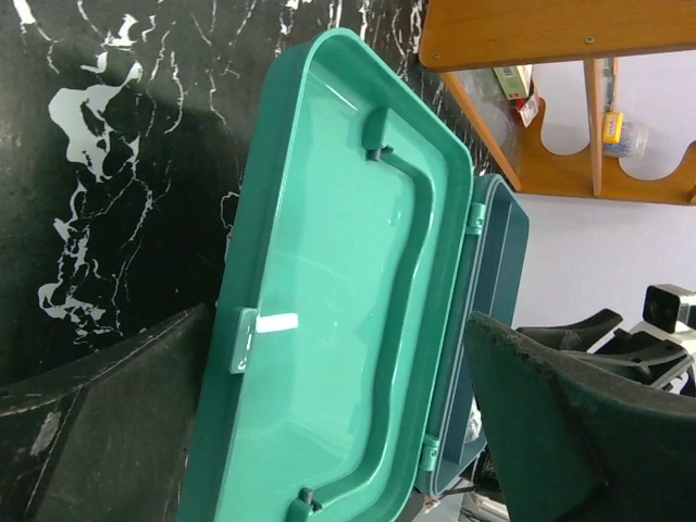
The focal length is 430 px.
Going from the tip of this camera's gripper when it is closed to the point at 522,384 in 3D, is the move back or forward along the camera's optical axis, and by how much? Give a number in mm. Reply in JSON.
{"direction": "back", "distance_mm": 49}

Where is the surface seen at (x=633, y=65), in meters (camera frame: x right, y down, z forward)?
(0.549, -0.371, 0.787)

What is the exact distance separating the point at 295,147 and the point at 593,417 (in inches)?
5.21

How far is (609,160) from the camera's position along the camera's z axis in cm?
74.0

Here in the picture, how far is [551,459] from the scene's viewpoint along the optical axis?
0.086 metres

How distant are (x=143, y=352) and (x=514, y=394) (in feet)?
0.297

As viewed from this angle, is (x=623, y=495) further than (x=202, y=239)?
No

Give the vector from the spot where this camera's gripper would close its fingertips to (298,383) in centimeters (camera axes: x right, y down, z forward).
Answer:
(-1.6, 3.3, 3.4)

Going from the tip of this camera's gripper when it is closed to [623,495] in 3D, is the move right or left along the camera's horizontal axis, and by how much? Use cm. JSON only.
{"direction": "right", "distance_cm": 4.6}

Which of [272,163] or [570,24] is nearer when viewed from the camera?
[272,163]

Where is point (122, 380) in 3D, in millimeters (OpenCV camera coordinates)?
(-47, 25, 91)

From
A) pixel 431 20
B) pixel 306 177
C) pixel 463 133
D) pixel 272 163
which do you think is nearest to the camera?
pixel 272 163

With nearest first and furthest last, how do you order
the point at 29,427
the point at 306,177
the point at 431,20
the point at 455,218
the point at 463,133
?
the point at 29,427, the point at 306,177, the point at 455,218, the point at 431,20, the point at 463,133

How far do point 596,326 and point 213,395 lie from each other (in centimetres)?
43.4

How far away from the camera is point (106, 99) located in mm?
188

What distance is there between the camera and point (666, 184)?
69.6cm

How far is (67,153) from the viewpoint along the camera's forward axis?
0.179m

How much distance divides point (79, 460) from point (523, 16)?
17.63 inches

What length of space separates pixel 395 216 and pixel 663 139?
801mm

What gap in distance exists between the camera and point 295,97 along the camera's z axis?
131 millimetres

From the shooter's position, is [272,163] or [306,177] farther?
[306,177]

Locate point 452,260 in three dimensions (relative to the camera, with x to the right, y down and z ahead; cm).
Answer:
(6.8, -0.2, 25.7)

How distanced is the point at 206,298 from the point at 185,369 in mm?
132

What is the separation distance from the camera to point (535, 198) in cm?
88.6

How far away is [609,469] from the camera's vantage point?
67mm

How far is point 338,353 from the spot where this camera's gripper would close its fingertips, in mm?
61

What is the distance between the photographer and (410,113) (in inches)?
7.97
